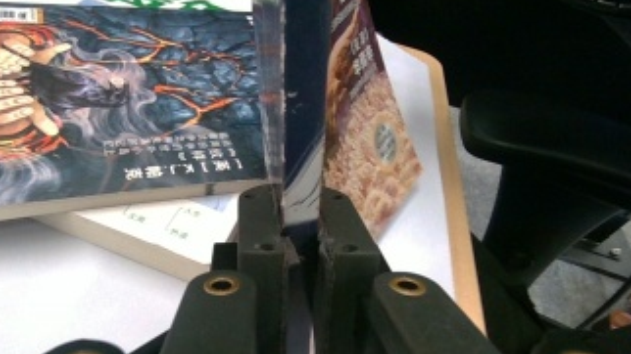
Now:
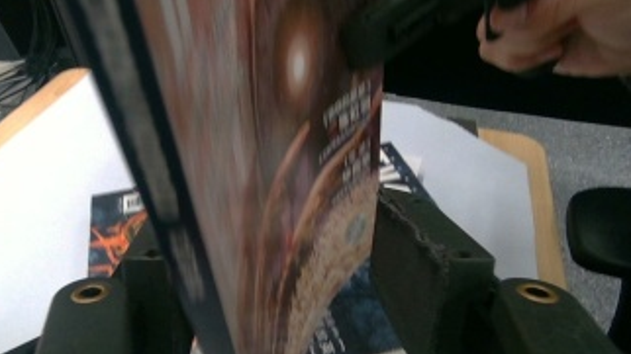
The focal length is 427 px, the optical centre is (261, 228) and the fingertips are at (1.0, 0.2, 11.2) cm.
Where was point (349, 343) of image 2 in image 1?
[247, 163]
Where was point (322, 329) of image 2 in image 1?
[216, 148]
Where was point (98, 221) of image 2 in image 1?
out of view
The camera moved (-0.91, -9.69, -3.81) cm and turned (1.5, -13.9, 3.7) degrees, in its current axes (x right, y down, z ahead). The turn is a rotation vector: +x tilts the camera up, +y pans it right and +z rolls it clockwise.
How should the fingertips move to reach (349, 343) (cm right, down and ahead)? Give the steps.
Same point in image 1: (247, 163)
Lens distortion: small
With the camera's turn undone = (247, 163) rotated by (-1.5, 13.9, -3.7) degrees = (348, 171)
Disparity in y = 171 − 343 = -172 px
Pixels from centre = 171 − 228 = -57 px
Depth = (focal length × move down − pixels from centre × move ahead) / disparity = (427 × (-9.69) − (-57) × (-3.81)) / (-172) = (-4137.63 − 217.17) / (-172) = -4354.8 / (-172) = 25.3 cm
Right of the camera = (x − centre x) × depth / focal length = (349 − 261) × 25.3 / 427 = 5.2 cm
Down from the camera = (y − centre y) × depth / focal length = (343 − 228) × 25.3 / 427 = 6.8 cm
Offset = (right, down, depth) − fingertips = (5.2, 6.8, 25.3) − (1.0, 0.2, 11.2) = (4.2, 6.6, 14.1) cm
If I closed now, would that point be between the fingertips? no
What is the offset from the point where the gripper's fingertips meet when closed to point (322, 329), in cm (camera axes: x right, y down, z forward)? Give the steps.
Same point in image 1: (216, 148)
Lens distortion: small
With the camera's turn undone = (216, 148) rotated by (-1.5, 13.9, -3.7) degrees = (315, 159)
Disparity in y = 159 − 329 = -170 px
Pixels from centre = 159 − 228 = -69 px
Depth = (focal length × move down − pixels from centre × move ahead) / disparity = (427 × (-9.69) − (-69) × (-3.81)) / (-170) = (-4137.63 − 262.89) / (-170) = -4400.52 / (-170) = 25.9 cm
Right of the camera = (x − centre x) × depth / focal length = (322 − 261) × 25.9 / 427 = 3.7 cm
Down from the camera = (y − centre y) × depth / focal length = (329 − 228) × 25.9 / 427 = 6.1 cm
Offset = (right, down, depth) − fingertips = (3.7, 6.1, 25.9) − (1.0, 0.2, 11.2) = (2.7, 5.9, 14.7) cm
If I closed now, would that point be between the fingertips? no
